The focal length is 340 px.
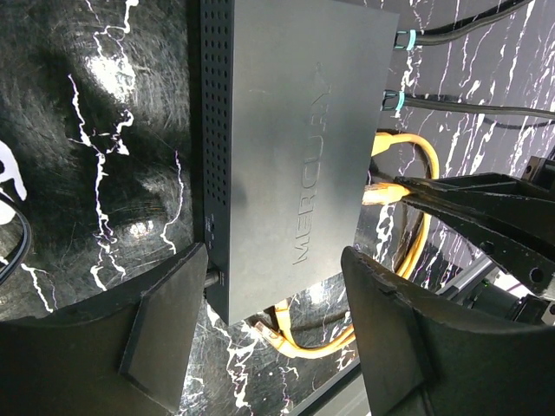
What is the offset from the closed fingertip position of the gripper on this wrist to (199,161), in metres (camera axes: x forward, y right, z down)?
(0.011, -0.036, -0.043)

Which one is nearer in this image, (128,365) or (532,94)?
(128,365)

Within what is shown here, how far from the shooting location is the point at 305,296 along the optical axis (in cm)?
26.8

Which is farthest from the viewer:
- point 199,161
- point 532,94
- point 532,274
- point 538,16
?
point 532,94

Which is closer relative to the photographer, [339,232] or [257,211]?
[257,211]

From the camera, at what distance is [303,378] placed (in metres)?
0.33

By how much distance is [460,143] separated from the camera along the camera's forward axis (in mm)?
336

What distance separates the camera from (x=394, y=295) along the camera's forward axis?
0.09 m

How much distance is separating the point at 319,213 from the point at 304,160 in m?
0.04

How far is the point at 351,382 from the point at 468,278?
0.30 m

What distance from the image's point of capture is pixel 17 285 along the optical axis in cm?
13.1

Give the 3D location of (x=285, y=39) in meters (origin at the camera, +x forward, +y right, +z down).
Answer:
(0.135, 0.003, -0.069)

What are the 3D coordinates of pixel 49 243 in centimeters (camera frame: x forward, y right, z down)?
(13.3, -9.1, 1.3)

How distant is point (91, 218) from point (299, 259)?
111 mm

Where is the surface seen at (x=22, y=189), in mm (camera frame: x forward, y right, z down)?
(120, -92, -8)

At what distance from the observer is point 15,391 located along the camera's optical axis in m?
0.05

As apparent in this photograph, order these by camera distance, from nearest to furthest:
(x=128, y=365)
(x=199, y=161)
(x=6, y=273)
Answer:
(x=128, y=365), (x=6, y=273), (x=199, y=161)

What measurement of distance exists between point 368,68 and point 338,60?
0.02 meters

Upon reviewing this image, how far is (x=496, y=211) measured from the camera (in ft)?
0.68

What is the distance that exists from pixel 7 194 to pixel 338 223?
162 millimetres

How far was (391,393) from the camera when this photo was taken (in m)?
0.09

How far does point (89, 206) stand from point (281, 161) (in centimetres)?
8.4

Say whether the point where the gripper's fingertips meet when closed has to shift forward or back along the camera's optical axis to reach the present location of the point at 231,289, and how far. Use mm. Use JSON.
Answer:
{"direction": "forward", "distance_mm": 25}

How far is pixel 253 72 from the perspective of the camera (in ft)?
0.43

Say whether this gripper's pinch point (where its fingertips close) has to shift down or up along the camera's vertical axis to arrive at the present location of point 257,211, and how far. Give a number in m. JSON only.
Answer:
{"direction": "up", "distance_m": 0.019}

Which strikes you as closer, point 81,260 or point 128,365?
point 128,365

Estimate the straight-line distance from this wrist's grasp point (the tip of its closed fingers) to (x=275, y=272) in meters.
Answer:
0.04
